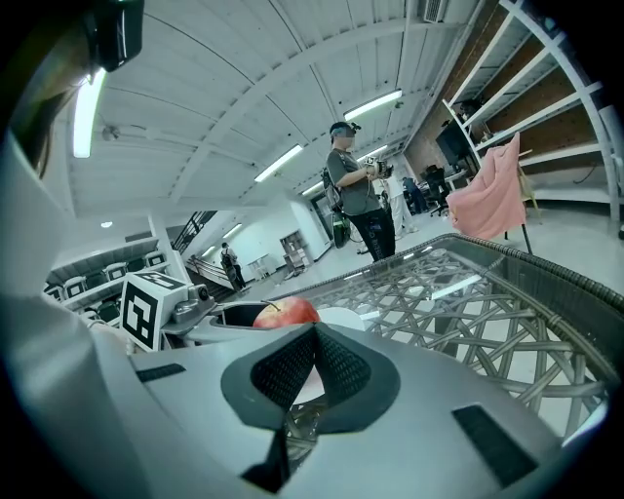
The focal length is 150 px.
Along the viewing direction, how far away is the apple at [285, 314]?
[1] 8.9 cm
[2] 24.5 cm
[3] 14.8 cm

[3]

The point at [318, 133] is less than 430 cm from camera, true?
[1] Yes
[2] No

[1]

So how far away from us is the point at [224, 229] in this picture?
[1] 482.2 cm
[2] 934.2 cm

[1]

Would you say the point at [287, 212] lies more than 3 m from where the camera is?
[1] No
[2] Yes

[2]

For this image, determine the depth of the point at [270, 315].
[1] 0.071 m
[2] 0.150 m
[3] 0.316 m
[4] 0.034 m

[2]

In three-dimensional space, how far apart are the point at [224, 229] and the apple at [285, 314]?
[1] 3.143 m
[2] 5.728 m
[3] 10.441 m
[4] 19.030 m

[2]

